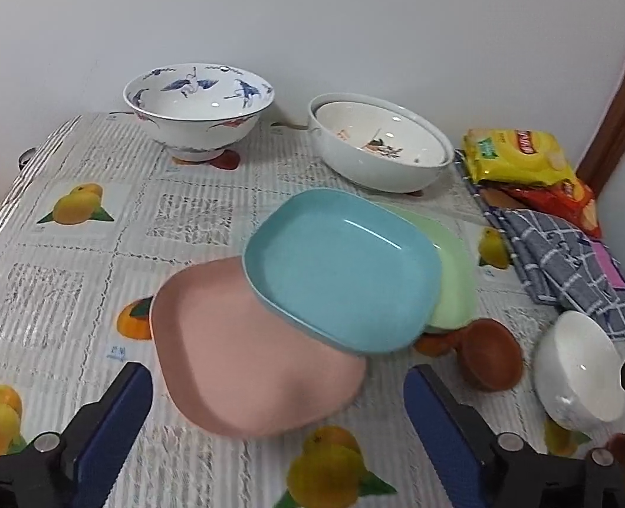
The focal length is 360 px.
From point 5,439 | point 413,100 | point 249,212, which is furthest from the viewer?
point 413,100

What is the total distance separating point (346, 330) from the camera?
0.816 ft

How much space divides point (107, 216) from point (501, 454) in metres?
0.362

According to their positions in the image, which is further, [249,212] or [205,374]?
[249,212]

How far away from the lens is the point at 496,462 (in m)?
0.065

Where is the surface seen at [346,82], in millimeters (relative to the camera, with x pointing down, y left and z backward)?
(-251, -54, -492)

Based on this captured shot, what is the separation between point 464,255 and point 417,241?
0.093 m

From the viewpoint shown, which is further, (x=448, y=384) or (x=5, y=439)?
(x=448, y=384)

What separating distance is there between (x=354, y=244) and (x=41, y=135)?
53.8cm

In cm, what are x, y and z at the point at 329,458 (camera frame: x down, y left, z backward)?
(13.7, -1.4, -21.8)

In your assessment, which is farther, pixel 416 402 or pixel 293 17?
pixel 293 17

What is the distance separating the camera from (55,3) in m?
0.318

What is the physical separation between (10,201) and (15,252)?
3.63 inches

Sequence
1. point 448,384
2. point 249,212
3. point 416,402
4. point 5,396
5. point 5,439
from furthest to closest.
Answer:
point 249,212 → point 448,384 → point 5,396 → point 5,439 → point 416,402

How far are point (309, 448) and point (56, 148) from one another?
0.456 meters

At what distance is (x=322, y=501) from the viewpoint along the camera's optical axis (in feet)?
0.642

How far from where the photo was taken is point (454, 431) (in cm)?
7.7

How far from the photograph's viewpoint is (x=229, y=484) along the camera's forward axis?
0.191 m

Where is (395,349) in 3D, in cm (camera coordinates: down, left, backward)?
(6.0, -5.4, -22.3)

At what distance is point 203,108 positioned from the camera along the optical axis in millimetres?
450

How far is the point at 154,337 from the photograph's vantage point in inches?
8.63

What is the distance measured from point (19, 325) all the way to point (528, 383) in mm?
462

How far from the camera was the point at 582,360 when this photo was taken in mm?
293
